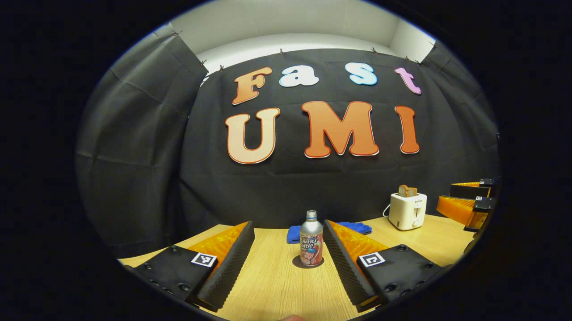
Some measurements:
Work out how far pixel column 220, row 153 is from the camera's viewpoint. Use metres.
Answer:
0.706 m.
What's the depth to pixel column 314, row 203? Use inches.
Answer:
24.1 in.
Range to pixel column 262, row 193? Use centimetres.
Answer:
64.1 cm.
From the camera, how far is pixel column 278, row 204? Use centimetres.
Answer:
63.1 cm.
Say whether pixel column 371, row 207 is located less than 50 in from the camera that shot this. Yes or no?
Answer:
Yes.
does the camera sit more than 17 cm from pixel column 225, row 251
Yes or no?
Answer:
No.
